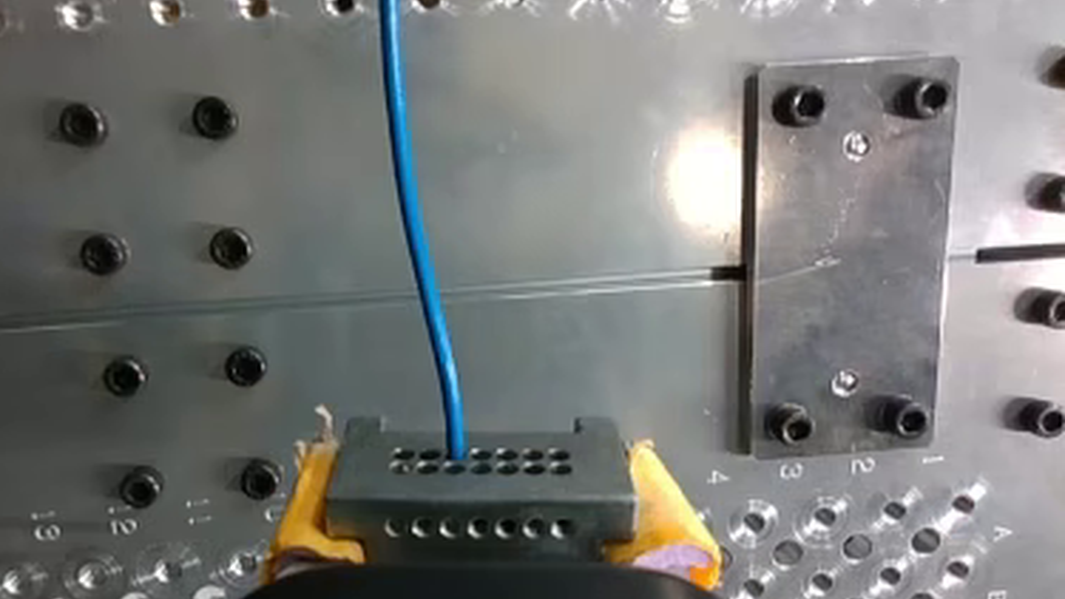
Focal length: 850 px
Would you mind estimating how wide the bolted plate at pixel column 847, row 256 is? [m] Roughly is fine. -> 0.05 meters.
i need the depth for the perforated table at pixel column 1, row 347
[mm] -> 214 millimeters.
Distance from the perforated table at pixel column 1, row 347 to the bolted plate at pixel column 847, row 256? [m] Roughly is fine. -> 0.21 meters.
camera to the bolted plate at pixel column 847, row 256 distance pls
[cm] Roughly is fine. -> 22 centimeters.
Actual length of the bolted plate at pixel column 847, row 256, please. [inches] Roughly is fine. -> 4 inches.
